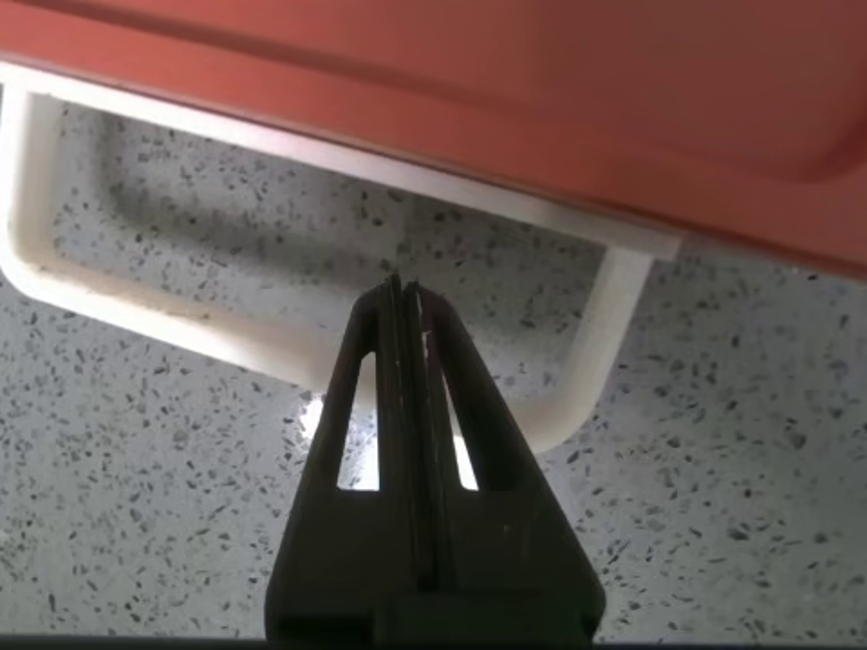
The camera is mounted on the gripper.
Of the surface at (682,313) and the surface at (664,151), the surface at (664,151) is higher.
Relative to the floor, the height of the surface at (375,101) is 3.1 in.
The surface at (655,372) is 0.0 in above the floor.
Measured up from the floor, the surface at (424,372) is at 3.1 in.
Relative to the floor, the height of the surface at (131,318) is 1.8 in.
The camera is 6.7 in above the floor.
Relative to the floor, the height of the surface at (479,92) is 3.1 in.
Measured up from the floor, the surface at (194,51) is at 3.1 in.
